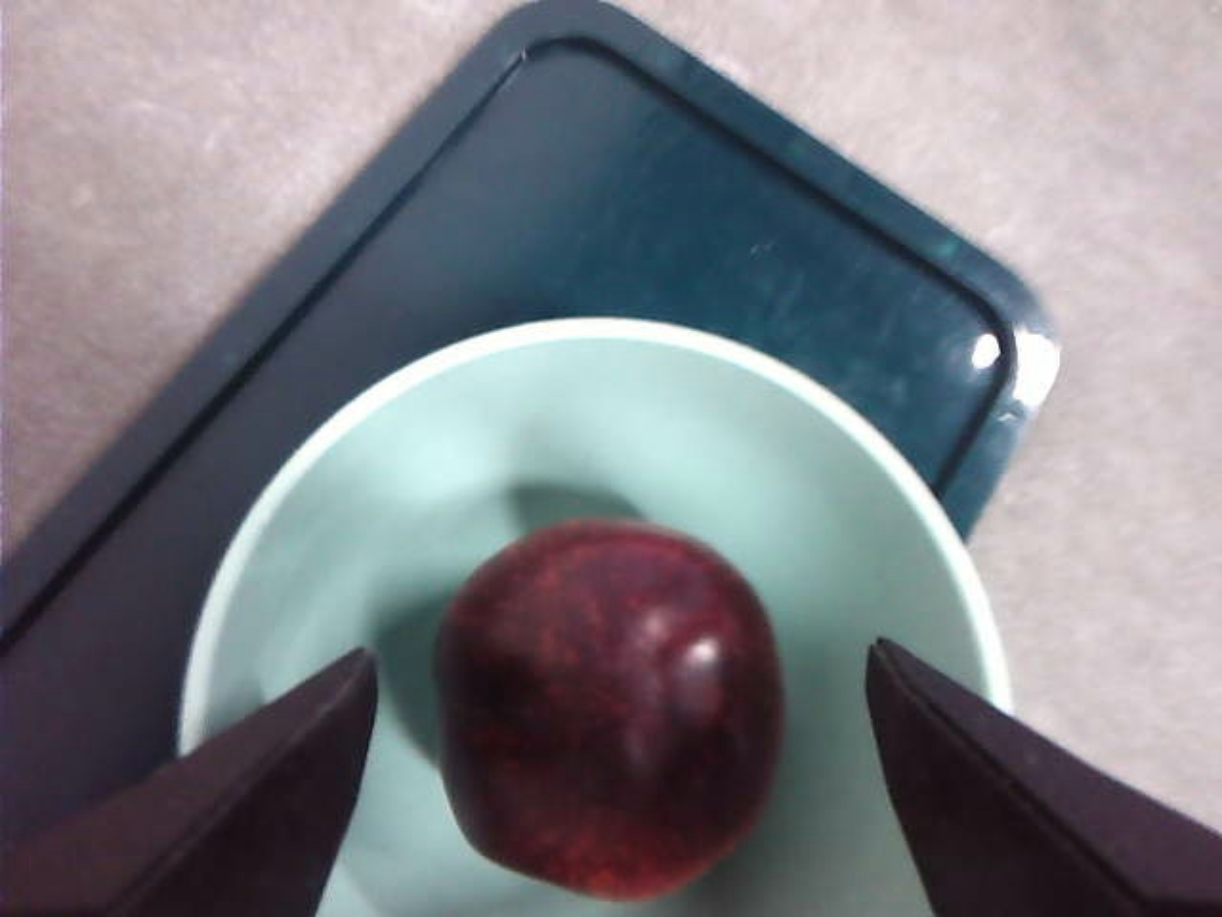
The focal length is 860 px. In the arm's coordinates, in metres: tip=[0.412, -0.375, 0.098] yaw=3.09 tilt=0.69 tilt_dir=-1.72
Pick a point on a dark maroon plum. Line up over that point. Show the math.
Dark maroon plum: pixel (608, 669)
Spot straight below the gripper: (632, 668)
Error right in the image ≈ -0.004 m
Error up in the image ≈ 0.000 m
Image right, in the arm's axes = (cos(yaw), sin(yaw)) = (cos(3.09), sin(3.09)) = (-0.999, 0.052)
Image up, in the arm's axes = (-sin(yaw), cos(yaw)) = (-0.052, -0.999)
Move = error right * image right + error up * image up = -0.004 * (-0.999, 0.052) + 0.000 * (-0.052, -0.999) = (0.004, 0.000) m
Target = tip + move = (0.412, -0.375) + (0.004, 0.000) = (0.416, -0.375) m
Length of the move = sqrt(0.004^2 + 0.000^2) = 0.004 m
Lined up before the move (within 0.02 m)? 0.004 < 0.02, so yes
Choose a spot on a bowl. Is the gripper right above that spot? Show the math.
Bowl: pixel (524, 428)
Spot straight below the gripper: (632, 668)
Error right in the image ≈ -0.017 m
Error up in the image ≈ 0.046 m
Image right, in the arm's axes = (cos(yaw), sin(yaw)) = (cos(3.09), sin(3.09)) = (-0.999, 0.052)
Image up, in the arm's axes = (-sin(yaw), cos(yaw)) = (-0.052, -0.999)
Move = error right * image right + error up * image up = -0.017 * (-0.999, 0.052) + 0.046 * (-0.052, -0.999) = (0.015, -0.047) m
Target = tip + move = (0.412, -0.375) + (0.015, -0.047) = (0.427, -0.422) m
Length of the move = sqrt(0.015^2 + (-0.047)^2) = 0.049 m
Lined up (within 0.02 m)? 0.049 >= 0.02, so no
